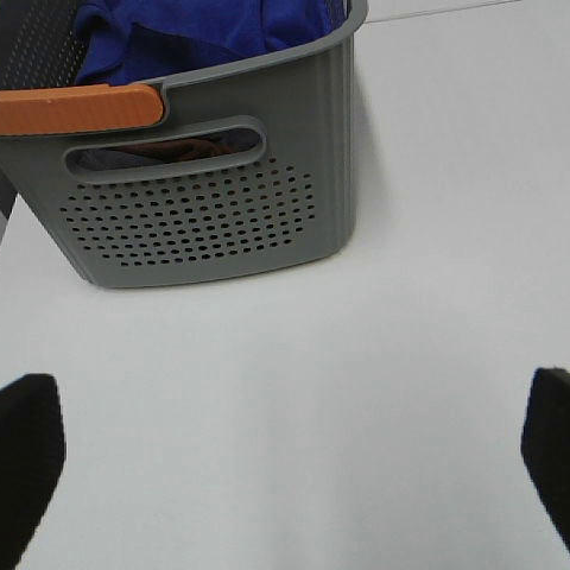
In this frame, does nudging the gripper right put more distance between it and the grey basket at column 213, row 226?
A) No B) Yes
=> B
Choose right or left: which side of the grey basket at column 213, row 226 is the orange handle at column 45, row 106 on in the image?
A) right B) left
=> B
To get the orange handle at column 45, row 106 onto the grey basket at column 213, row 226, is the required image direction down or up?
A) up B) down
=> B
